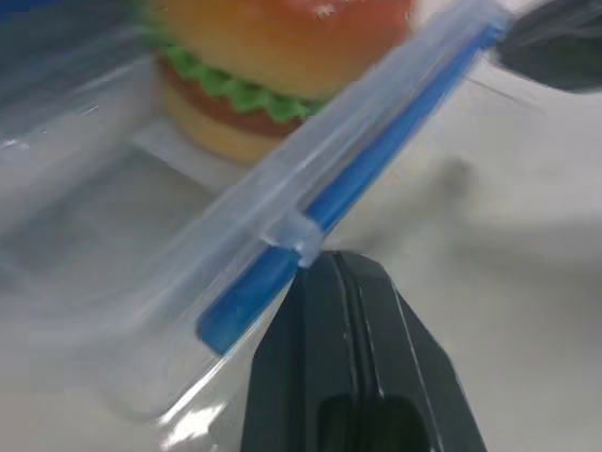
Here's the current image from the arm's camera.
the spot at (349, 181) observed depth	10.7 centimeters
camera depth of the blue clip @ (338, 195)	10.3 centimeters
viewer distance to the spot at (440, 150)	21.1 centimeters
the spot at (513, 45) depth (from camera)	14.4 centimeters
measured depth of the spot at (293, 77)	13.1 centimeters
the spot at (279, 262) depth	9.0 centimeters
